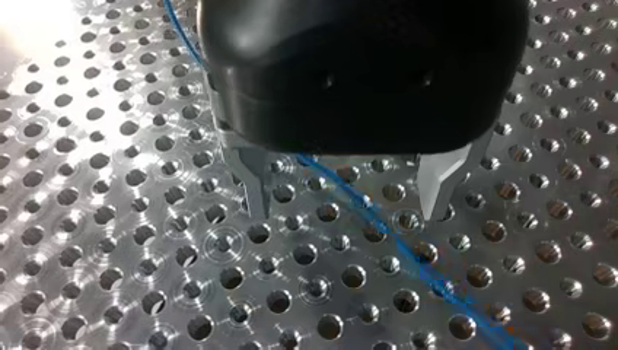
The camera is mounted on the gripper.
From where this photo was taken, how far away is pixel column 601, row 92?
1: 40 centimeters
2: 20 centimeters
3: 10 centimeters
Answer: 2
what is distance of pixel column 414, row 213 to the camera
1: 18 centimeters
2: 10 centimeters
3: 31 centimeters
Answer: 1
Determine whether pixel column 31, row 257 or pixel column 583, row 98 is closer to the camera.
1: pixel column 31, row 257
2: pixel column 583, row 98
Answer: 1
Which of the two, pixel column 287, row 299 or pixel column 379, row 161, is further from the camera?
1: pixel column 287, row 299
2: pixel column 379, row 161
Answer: 2
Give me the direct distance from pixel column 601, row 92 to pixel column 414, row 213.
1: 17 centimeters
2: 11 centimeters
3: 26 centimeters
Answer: 2
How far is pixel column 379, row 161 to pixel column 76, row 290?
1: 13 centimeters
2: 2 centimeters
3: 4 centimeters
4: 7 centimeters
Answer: 1
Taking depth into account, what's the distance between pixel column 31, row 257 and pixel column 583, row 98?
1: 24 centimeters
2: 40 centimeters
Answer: 1
